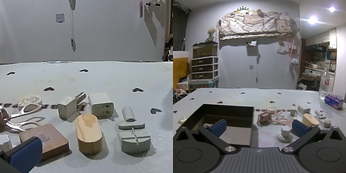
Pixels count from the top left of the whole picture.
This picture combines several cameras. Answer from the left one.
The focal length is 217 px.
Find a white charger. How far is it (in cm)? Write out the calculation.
Position in the image: (101, 106)
Edge pixels: (91, 107), (113, 104)
Apparent size = √((113 − 91)² + (107 − 104)²) = 22 px
Actual size ≈ 4.4 cm
Distance from the camera = focal length × actual size / apparent size = 217 × 4.4 / 22 = 43.4 cm
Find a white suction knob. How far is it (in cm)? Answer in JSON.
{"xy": [1, 141], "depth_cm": 27.6}
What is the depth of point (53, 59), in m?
1.35
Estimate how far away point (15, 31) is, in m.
1.29
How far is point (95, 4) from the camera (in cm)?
123.4
